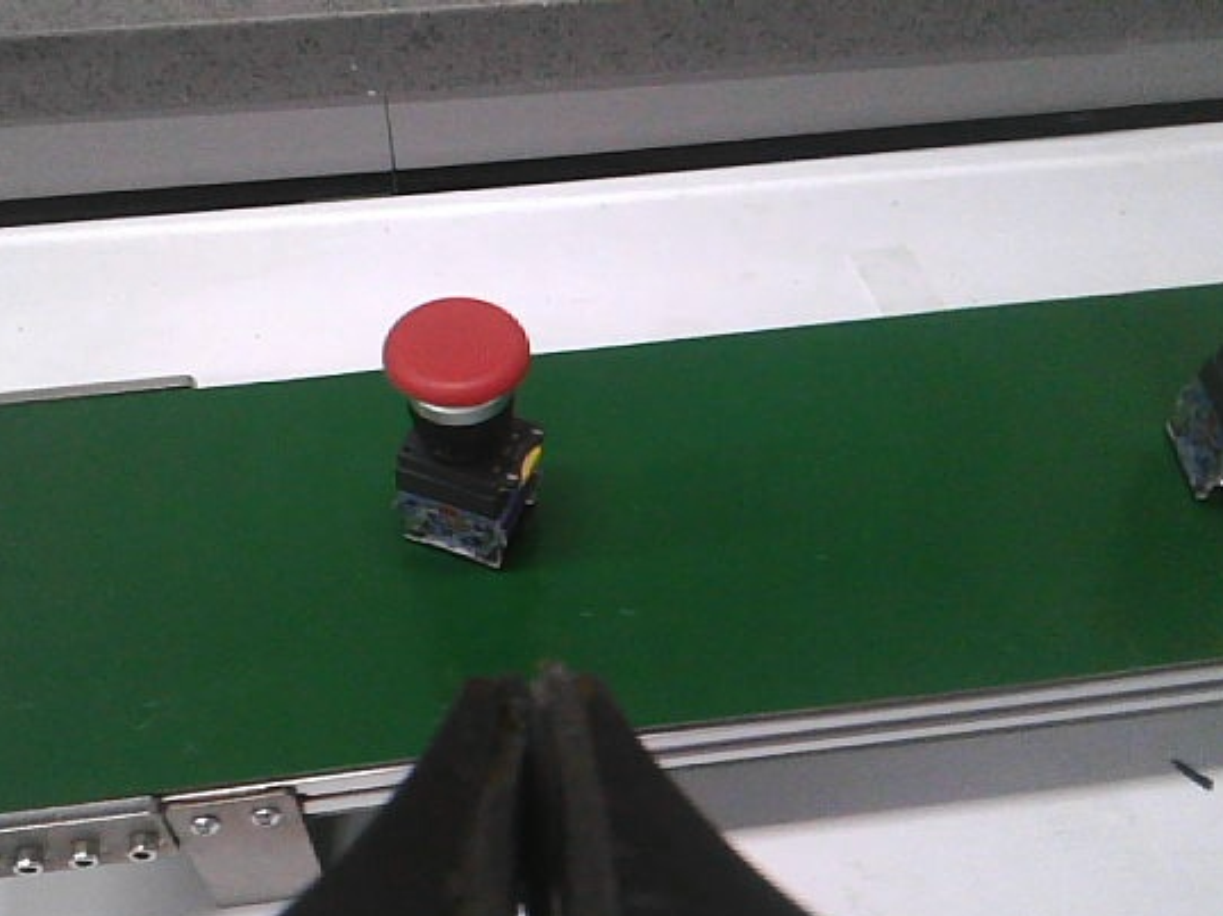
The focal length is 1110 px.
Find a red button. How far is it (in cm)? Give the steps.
Position in the image: (458, 353)
Endpoints: (385, 352), (528, 352)
Size in pixels = 528 - 385 = 143 px
Physical size: about 3.6 cm
Distance from the camera = focal length * physical size / size in pixels = 1110 * 3.6 / 143 = 27.9 cm
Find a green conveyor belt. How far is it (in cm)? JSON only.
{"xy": [178, 596], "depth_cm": 32.6}
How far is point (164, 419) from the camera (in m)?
0.372
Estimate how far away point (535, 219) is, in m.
0.548
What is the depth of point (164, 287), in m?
0.516
